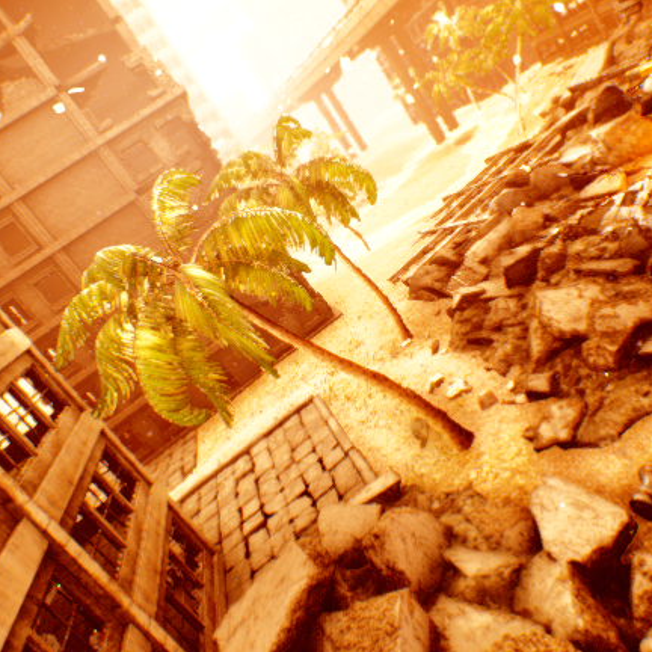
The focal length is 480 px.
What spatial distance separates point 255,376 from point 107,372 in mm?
15317

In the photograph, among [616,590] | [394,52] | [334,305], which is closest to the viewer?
[616,590]

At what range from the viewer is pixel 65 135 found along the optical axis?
77.9 ft

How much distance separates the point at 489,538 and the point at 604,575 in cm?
224

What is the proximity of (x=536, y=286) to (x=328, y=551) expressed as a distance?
1017 centimetres

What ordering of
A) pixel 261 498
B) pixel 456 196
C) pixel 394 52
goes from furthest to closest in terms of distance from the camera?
pixel 394 52, pixel 456 196, pixel 261 498

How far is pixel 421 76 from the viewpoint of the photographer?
207 feet

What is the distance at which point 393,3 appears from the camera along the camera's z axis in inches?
1901

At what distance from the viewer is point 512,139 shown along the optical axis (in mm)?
47692

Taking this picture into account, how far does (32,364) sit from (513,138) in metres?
48.7

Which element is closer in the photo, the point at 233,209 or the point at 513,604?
the point at 513,604

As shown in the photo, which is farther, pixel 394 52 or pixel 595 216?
pixel 394 52

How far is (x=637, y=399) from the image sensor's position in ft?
37.5

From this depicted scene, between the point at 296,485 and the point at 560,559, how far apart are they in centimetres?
956

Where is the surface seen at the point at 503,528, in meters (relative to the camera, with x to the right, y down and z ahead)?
(3.77, 4.21, 10.88)

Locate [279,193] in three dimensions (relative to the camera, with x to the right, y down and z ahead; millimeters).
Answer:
(-1841, -5385, 18899)

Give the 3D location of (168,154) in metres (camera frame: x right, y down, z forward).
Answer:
(-8.52, -9.34, 25.13)

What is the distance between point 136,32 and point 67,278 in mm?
54989

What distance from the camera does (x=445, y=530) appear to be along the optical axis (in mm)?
11182

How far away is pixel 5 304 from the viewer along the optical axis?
25026mm

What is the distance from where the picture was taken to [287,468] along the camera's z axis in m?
18.2

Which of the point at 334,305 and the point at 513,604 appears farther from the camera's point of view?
the point at 334,305

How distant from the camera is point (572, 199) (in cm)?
2087
